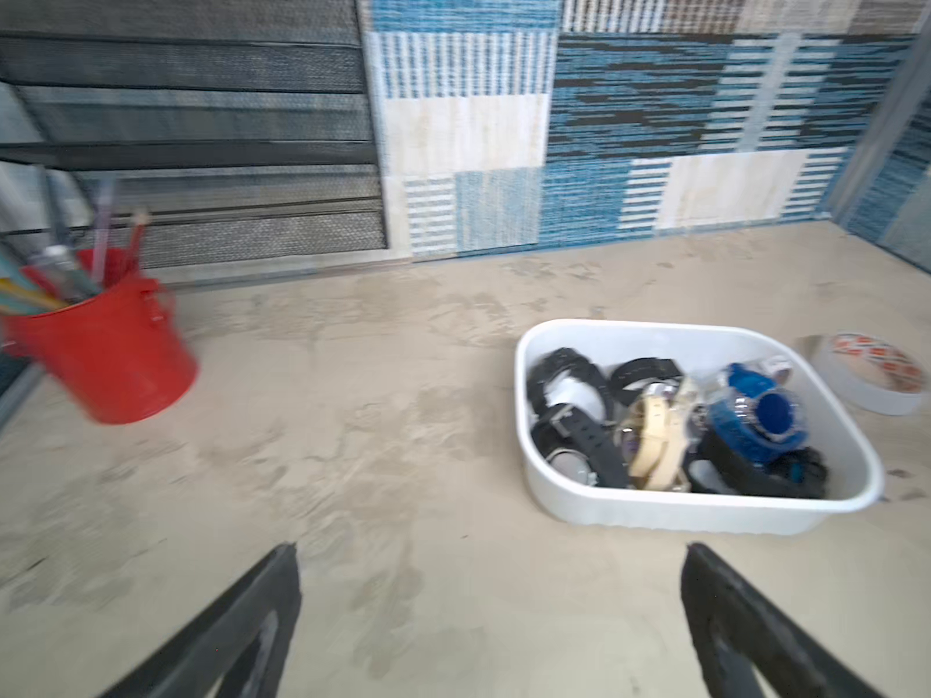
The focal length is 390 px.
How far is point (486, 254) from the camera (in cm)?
59.4
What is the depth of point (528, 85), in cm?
49.2
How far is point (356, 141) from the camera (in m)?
0.47
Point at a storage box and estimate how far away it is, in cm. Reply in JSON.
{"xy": [703, 347], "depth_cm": 36.9}
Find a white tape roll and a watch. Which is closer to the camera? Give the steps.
White tape roll: at (874, 376), depth ≈ 41.4 cm
Watch: at (564, 430), depth ≈ 26.6 cm
Comparison: 26.6 < 41.4
Closer: watch
